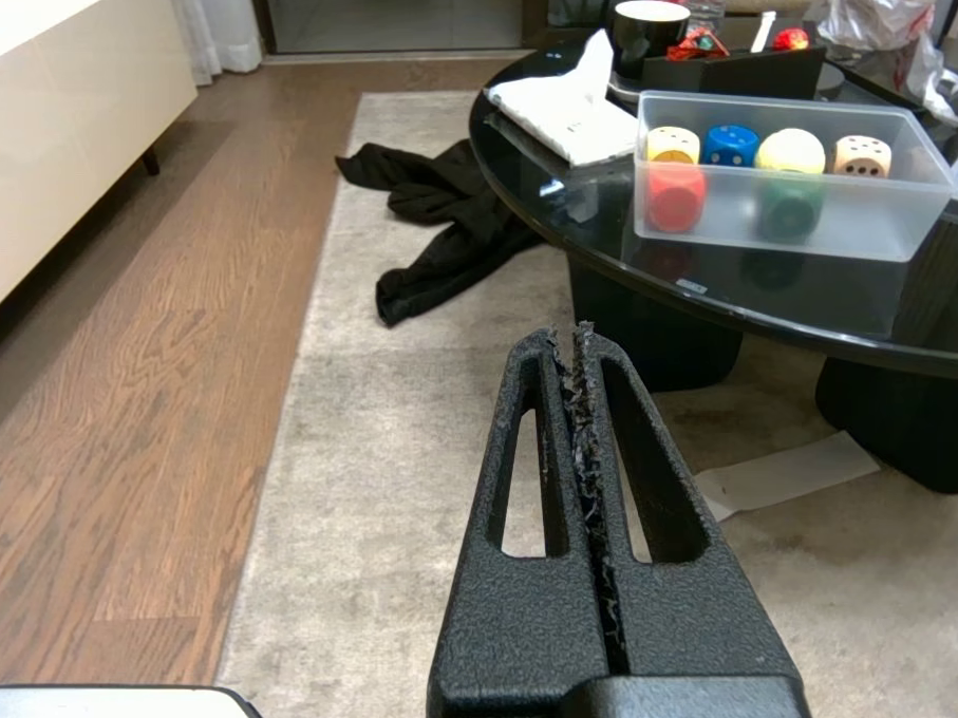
Query: The box near (875, 213) length? I need it in mm.
Result: 247 mm
Query: In the actual world, the box near (875, 213) is how far from the dice near (861, 150)? I need it in mm.
Result: 115 mm
Query: the depth at the dice near (861, 150)? I need it in mm.
Result: 646 mm
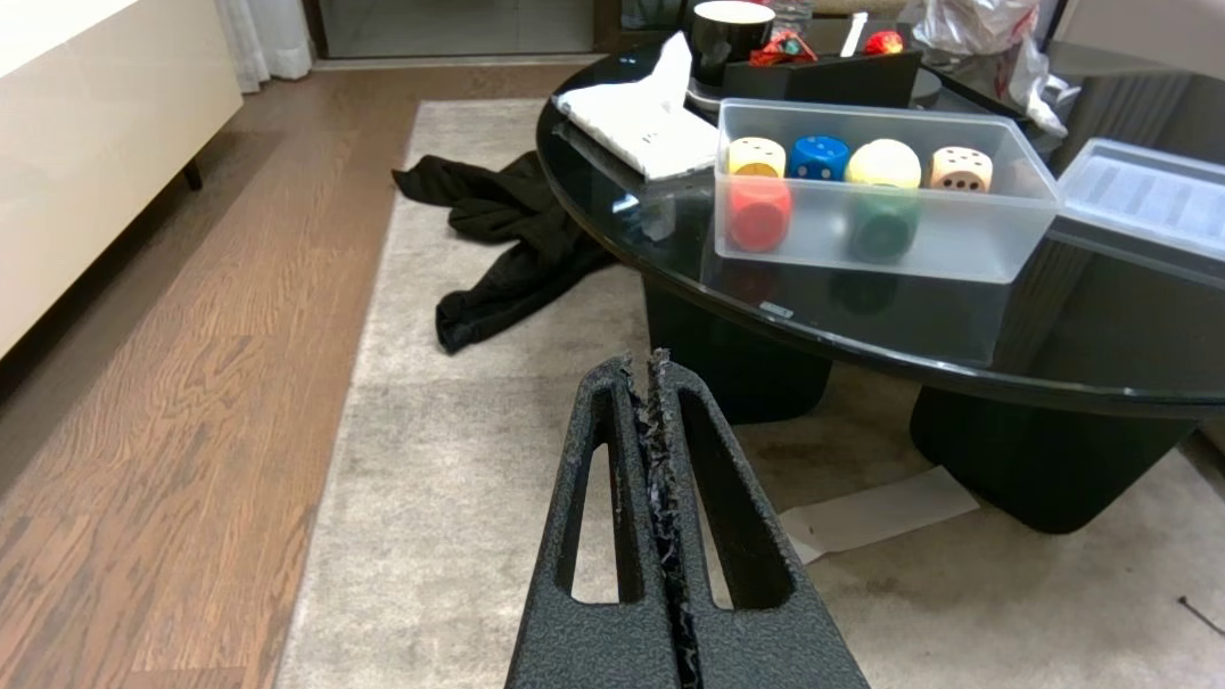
Query: In the actual world, the box near (969, 232) is how far from the dice near (959, 164)? I need it in mm.
Result: 113 mm
Query: the depth at the lid? I need it in mm.
Result: 680 mm
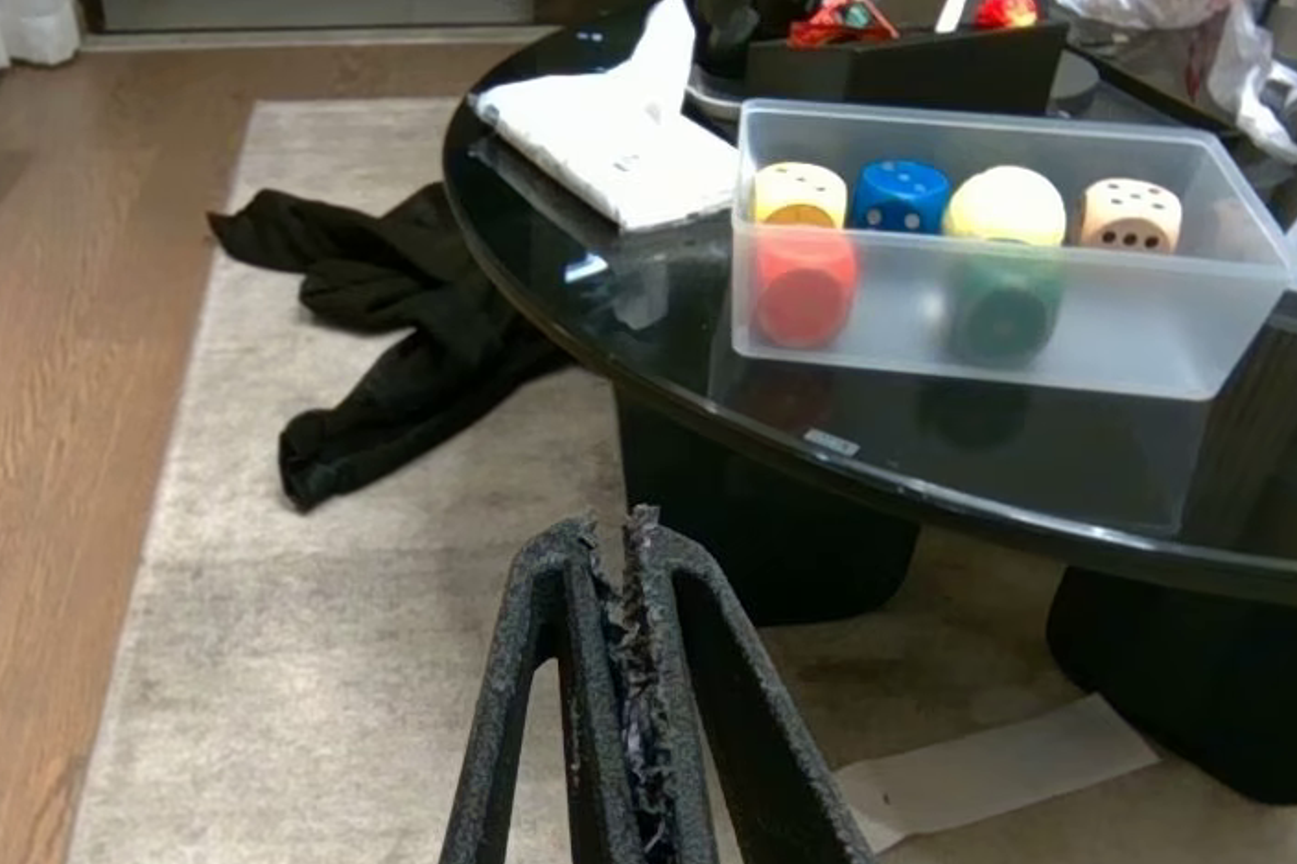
Query: In the actual world, the box near (1133, 317) is how far from the dice near (1126, 207)? I need it in mm.
Result: 114 mm
Query: the depth at the box near (1133, 317)? I need it in mm.
Result: 566 mm
